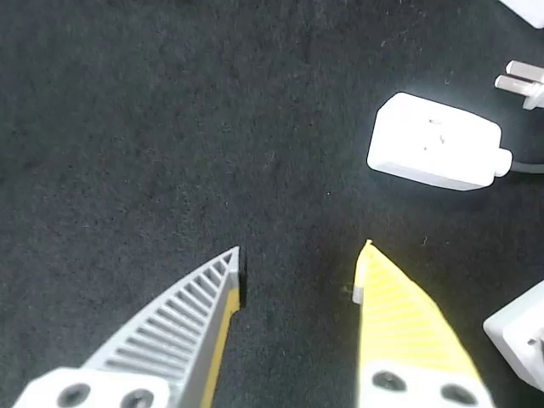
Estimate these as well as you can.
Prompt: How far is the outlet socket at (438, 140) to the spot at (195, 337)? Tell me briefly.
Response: Straight line: 121 millimeters.

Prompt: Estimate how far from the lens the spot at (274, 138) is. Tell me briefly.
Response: 179 millimeters from the camera.

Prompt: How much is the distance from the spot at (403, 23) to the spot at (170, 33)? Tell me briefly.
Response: ~111 millimeters

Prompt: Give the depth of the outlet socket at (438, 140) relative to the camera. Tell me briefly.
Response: The camera is 155 millimeters from the outlet socket at (438, 140).

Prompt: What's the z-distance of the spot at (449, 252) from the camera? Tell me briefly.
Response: 169 millimeters, roughly.

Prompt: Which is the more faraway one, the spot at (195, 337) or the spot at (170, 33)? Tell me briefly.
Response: It's the spot at (170, 33).

